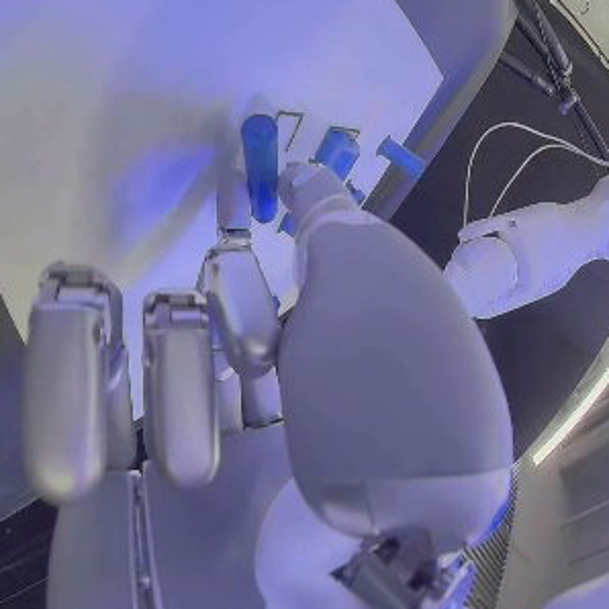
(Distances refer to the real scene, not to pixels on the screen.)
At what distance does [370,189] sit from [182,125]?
0.912ft

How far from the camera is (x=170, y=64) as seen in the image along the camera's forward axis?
67mm

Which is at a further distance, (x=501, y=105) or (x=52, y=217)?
(x=501, y=105)

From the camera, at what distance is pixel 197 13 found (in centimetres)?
6.0

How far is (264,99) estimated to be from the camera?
0.351 ft

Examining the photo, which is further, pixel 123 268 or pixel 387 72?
pixel 387 72

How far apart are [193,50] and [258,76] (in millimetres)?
33

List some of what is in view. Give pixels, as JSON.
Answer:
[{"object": "small blue peg", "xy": [260, 166]}]

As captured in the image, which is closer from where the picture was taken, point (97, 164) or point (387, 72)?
point (97, 164)

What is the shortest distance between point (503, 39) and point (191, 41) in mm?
657

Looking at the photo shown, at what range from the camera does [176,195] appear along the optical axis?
0.365 feet

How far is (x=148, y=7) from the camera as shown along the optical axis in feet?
0.161

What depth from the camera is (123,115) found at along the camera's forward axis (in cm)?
6.7

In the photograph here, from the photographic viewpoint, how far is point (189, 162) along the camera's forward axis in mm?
103

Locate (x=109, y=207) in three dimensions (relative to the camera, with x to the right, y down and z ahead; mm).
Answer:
(-75, -28, 87)

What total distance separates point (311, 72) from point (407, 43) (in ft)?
0.327

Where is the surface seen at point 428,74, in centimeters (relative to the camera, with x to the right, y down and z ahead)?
(12.5, -17.5, 21.5)

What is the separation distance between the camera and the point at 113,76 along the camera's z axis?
56 millimetres
